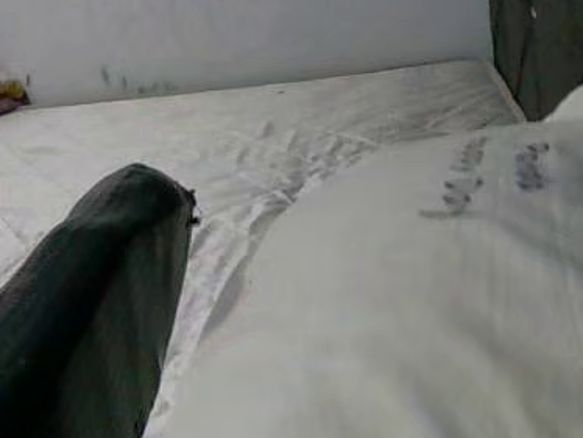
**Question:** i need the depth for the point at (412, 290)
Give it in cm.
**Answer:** Maybe 30.1cm.

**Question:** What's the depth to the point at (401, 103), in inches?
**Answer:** Depth: 41.4in.

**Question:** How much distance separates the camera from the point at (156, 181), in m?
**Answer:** The point at (156, 181) sits about 0.095m away.

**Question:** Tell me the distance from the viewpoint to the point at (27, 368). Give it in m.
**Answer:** It's roughly 0.062m from the lens.

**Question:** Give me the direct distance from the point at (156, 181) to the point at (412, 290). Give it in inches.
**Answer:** Roughly 8.8in in a straight line.

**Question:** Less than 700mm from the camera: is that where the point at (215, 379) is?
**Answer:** Yes

